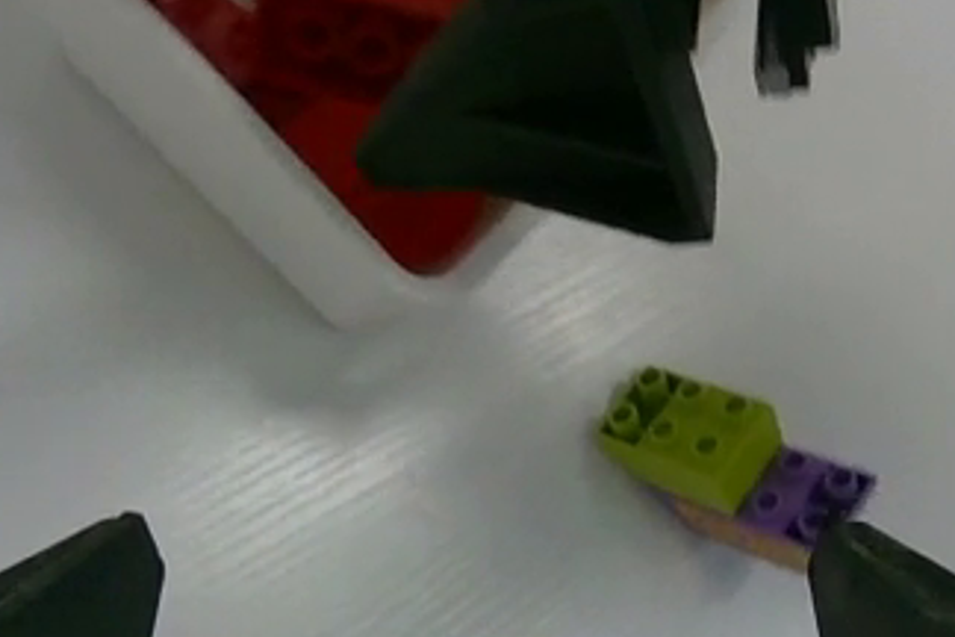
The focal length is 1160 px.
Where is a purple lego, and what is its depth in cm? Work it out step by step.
Position in the image: (806, 491)
Opposite edges: (758, 482), (849, 515)
Span in the image = sqrt((849 - 758)**2 + (515 - 482)**2) = 97 px
Actual span ~ 2.9 cm
Distance = focal length * actual span / span in the image = 1160 * 2.9 / 97 = 34.7 cm
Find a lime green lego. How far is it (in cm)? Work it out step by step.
Position in the image: (694, 440)
Opposite edges: (607, 411), (767, 464)
Span in the image = sqrt((767 - 607)**2 + (464 - 411)**2) = 169 px
Actual span ~ 5.2 cm
Distance = focal length * actual span / span in the image = 1160 * 5.2 / 169 = 35.7 cm
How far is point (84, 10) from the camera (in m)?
0.275
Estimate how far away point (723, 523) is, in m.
0.361
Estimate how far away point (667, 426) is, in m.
0.355
